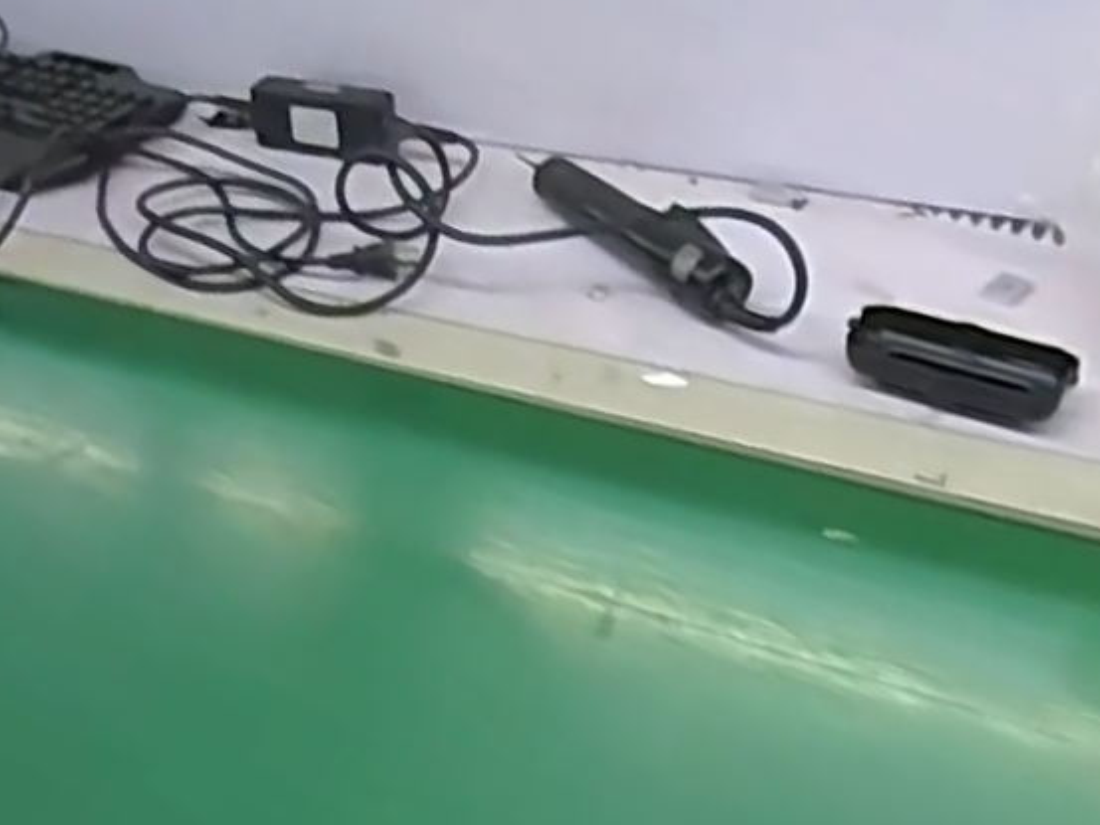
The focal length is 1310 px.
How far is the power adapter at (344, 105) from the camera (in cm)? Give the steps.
Edge pixels: (248, 110), (401, 129)
True span ≈ 12.2 cm
Span in the image = √((401 - 248)² + (129 - 110)²) = 154 px
Depth = focal length · true span / span in the image = 1310 · 12.2 / 154 = 103.8 cm
